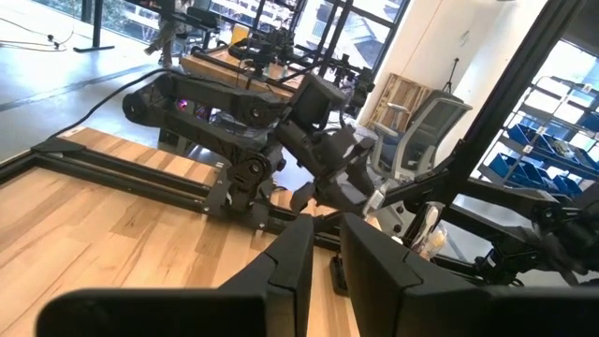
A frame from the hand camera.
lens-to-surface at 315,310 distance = 0.48m
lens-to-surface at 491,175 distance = 4.24m
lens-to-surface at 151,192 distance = 0.57m
